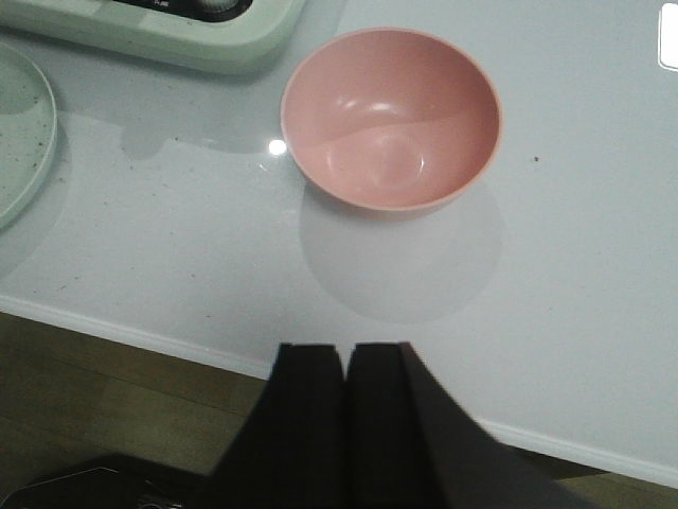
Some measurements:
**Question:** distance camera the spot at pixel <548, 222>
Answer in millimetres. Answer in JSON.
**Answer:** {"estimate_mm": 352}

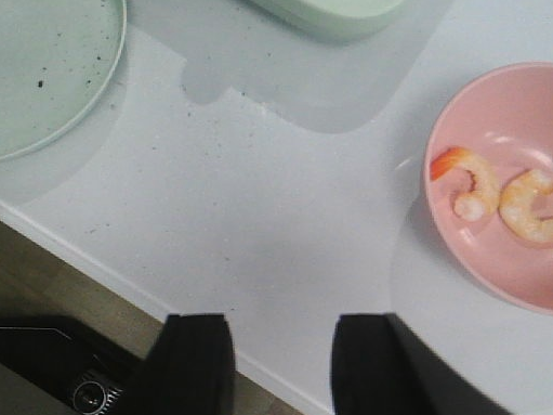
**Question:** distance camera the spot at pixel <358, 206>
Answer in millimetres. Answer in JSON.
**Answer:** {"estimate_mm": 326}

